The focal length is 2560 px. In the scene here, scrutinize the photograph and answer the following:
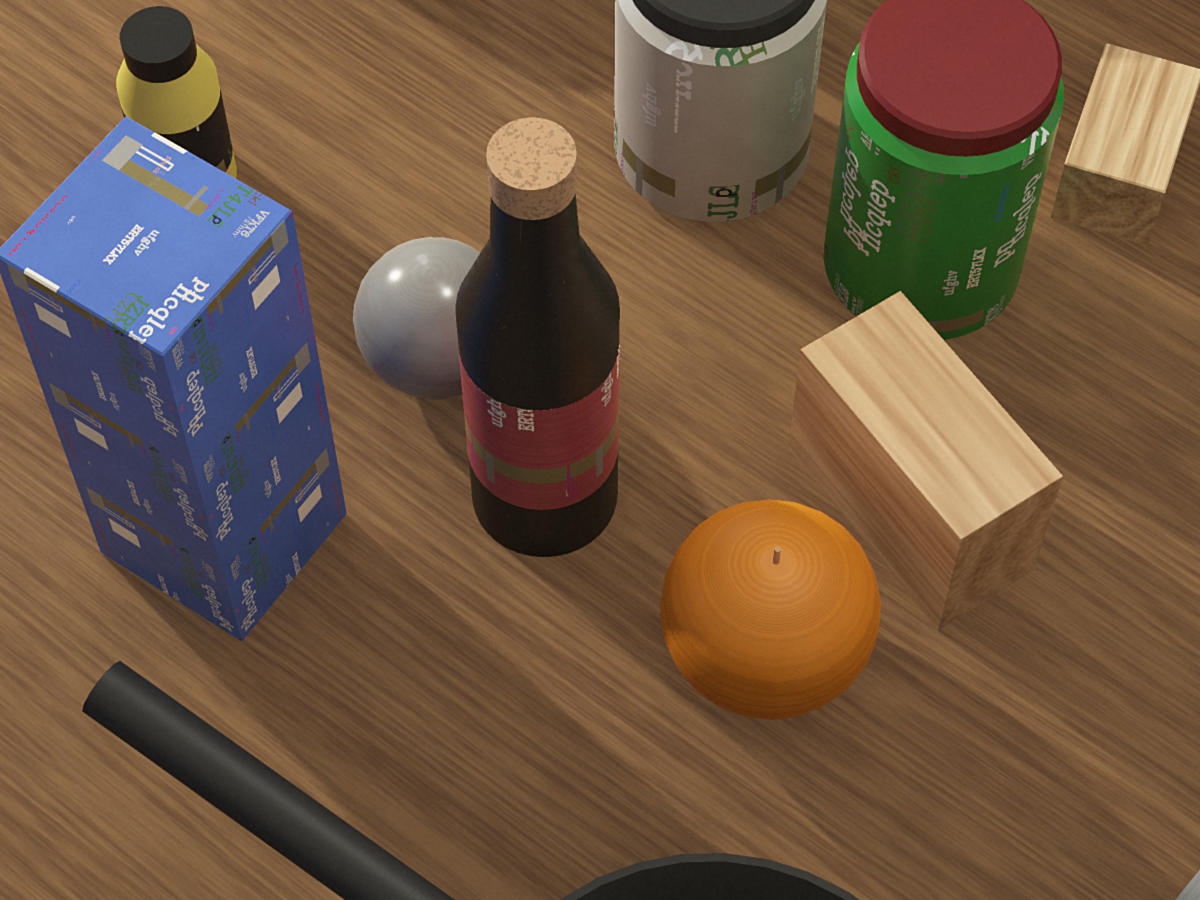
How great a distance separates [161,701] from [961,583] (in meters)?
0.315

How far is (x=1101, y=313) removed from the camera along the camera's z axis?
3.595 feet

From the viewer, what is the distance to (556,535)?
102.2cm

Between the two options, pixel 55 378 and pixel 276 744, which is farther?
pixel 276 744

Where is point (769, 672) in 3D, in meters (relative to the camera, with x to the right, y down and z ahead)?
(0.063, 0.082, 0.946)

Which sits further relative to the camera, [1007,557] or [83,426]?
[1007,557]

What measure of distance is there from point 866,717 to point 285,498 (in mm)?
242

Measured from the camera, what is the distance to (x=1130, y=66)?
111.2 cm

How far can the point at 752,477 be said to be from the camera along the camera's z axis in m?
1.055

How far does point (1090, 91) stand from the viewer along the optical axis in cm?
110.6

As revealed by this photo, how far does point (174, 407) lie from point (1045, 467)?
0.330 m

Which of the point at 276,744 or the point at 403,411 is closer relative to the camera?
the point at 276,744

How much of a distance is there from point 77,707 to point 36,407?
141 mm

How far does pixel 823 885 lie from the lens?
86.6cm

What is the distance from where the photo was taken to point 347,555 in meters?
1.037

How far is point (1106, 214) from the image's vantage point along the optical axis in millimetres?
1105

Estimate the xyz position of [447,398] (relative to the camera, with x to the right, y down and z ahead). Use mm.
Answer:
(-64, -22, 1075)
